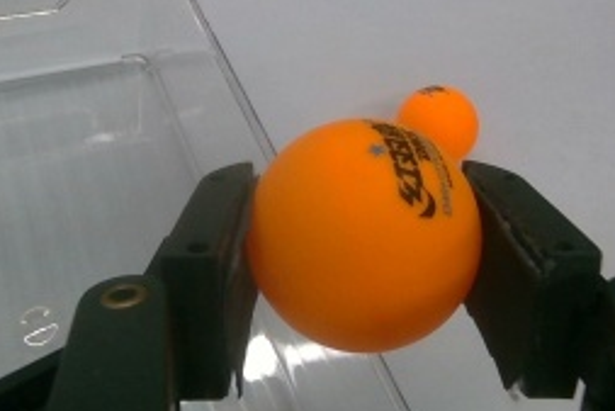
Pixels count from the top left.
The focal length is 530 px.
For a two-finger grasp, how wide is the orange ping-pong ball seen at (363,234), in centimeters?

3.3 centimeters.

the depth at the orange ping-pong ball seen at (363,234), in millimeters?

67 millimeters.

